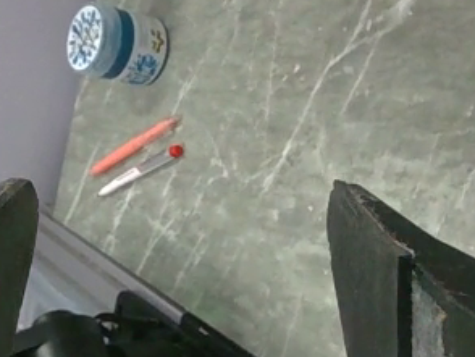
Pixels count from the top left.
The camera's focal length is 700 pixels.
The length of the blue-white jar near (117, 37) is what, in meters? The true length of the blue-white jar near (117, 37), not its pixel size, is 0.090 meters.
